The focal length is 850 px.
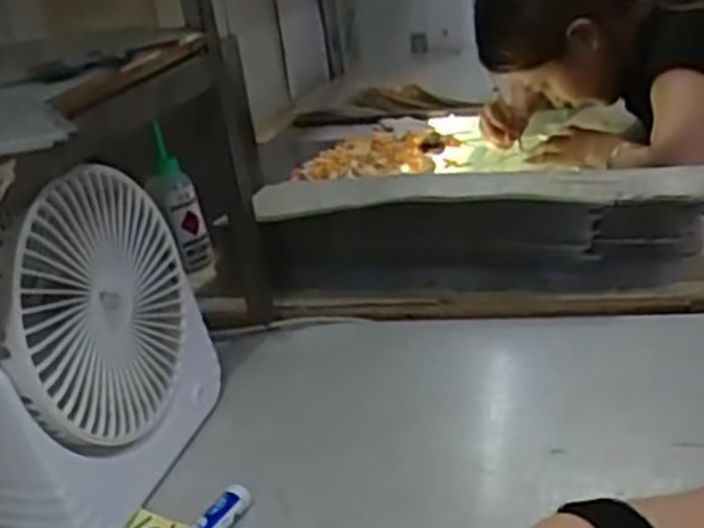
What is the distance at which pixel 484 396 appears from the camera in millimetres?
612

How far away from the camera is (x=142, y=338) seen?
21.89 inches

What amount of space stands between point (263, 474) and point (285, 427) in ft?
0.180

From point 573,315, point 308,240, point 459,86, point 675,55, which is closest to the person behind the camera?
point 573,315

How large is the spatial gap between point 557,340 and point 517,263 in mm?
122

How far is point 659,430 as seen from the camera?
537mm

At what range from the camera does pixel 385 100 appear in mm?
1693

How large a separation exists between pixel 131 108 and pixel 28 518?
0.249 meters

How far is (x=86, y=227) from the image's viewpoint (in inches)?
20.35

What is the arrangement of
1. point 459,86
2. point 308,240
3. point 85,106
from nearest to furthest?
1. point 85,106
2. point 308,240
3. point 459,86

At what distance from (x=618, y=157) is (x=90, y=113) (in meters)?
0.785

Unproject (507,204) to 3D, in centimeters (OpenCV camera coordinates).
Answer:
(14.1, -5.4, 77.2)

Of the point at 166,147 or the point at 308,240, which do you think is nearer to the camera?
the point at 308,240

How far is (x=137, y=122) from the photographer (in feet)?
1.817

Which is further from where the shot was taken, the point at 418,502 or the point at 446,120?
the point at 446,120

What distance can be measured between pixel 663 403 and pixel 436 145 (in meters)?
0.876

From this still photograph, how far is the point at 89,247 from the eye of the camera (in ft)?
1.699

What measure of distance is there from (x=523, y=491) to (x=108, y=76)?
350 mm

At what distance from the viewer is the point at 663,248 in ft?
2.422

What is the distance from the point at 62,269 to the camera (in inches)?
19.43

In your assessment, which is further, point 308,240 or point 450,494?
point 308,240

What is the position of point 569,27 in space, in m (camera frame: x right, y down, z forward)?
(0.320, -0.347, 1.259)

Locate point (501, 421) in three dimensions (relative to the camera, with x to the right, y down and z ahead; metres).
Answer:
(0.103, 0.108, 0.578)
